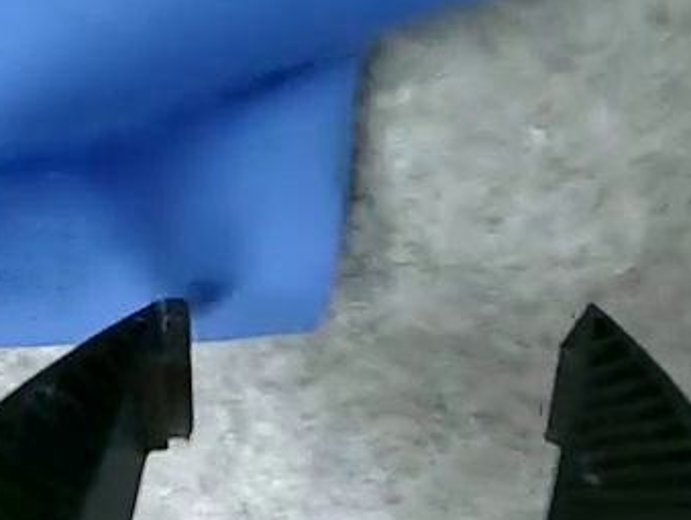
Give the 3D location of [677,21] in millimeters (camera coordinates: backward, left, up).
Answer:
(-133, -45, 33)

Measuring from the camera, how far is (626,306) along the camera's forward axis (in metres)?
0.15

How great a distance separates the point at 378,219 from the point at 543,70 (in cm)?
3.2

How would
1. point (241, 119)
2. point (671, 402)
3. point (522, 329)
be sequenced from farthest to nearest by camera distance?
point (522, 329)
point (241, 119)
point (671, 402)

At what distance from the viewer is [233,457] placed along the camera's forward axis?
16.1 centimetres

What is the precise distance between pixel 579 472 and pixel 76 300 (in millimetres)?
78

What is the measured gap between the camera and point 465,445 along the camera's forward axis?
0.17 meters

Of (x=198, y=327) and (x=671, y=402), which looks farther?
(x=198, y=327)

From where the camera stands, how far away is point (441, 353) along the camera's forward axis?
6.10 inches

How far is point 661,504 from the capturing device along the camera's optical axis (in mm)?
96

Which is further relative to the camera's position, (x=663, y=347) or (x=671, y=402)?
(x=663, y=347)

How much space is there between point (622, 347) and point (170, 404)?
0.06 meters

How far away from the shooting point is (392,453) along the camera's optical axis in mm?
164

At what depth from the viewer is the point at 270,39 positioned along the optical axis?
0.395ft

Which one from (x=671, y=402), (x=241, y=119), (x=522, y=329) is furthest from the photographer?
(x=522, y=329)

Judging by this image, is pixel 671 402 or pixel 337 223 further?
pixel 337 223

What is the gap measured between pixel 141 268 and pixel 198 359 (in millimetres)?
20

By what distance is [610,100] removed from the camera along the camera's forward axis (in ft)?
0.45

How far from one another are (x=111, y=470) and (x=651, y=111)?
0.09 meters

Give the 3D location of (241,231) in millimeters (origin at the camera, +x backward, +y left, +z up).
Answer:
(-140, 16, 4)

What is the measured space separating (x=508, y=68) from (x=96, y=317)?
73 mm

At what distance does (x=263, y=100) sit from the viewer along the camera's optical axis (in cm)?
13.1

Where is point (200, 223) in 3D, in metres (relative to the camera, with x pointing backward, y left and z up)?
(-0.139, 0.022, 0.005)
